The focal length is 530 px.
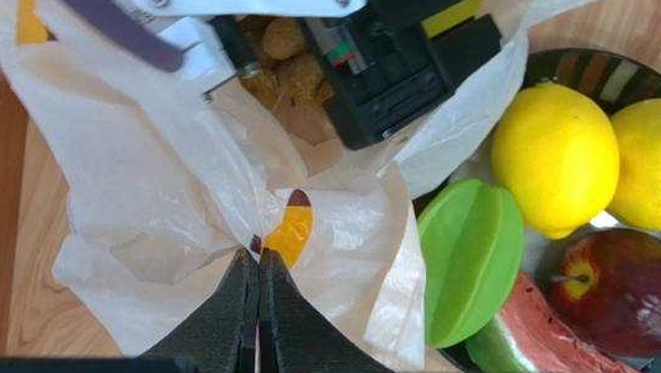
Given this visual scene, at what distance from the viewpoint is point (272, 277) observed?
0.121 meters

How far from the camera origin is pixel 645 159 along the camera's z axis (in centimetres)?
31.6

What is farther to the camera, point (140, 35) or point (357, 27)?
point (357, 27)

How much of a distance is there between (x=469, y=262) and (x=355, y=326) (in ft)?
0.498

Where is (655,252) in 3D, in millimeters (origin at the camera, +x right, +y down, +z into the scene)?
(176, 37, 313)

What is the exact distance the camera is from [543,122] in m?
0.308

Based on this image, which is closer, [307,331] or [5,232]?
[307,331]

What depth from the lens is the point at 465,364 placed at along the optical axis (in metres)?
0.348

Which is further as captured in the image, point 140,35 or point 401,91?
point 401,91

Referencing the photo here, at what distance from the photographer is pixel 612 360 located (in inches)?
13.89

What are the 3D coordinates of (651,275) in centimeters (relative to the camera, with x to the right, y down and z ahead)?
(17.2, 4.8, 30.9)

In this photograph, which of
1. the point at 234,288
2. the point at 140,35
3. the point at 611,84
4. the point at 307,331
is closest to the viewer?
the point at 307,331

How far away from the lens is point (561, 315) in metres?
0.339

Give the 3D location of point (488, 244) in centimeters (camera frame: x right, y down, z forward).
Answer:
(8.2, 3.1, 29.4)

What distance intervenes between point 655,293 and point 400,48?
0.218 meters

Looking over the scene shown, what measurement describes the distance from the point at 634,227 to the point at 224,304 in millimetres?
306

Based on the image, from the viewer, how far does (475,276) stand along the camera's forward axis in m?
0.295

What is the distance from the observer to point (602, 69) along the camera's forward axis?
0.350 m

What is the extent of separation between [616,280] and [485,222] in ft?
0.268

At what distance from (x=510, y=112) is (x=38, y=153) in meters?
0.284

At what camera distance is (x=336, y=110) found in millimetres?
187

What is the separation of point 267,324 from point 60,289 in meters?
0.280

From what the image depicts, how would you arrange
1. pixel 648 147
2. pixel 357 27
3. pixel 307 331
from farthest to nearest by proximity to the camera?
pixel 648 147, pixel 357 27, pixel 307 331
